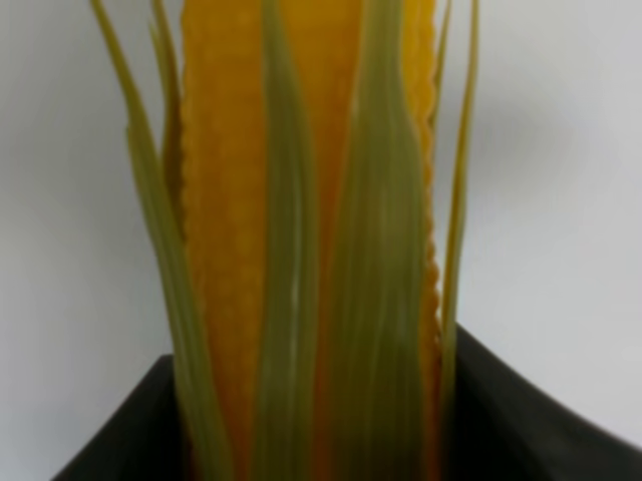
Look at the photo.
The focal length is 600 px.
How far does the spot at pixel x=638, y=343 lie from the point of view of this shot, in inches? Just the number.
6.5
depth of the spot at pixel x=75, y=428
Use inches. Just the number.
6.9
What distance separates the spot at pixel x=638, y=405 from the camera, in inches? Just the number.
6.6
Estimate the distance between the camera and the spot at pixel x=67, y=415. Use inches. Just the number.
6.9
In this image, is the spot at pixel x=52, y=448 over 4 inches away from the camera? Reply YES or NO.
YES.
distance from camera to the spot at pixel x=40, y=453, in inches? Just the number.
7.0
Depth estimate for the spot at pixel x=131, y=373, please. Use inches. Just the number.
6.8
How far do you reckon the spot at pixel x=638, y=405 is from the spot at pixel x=67, y=415, in inches? Just the number.
6.3
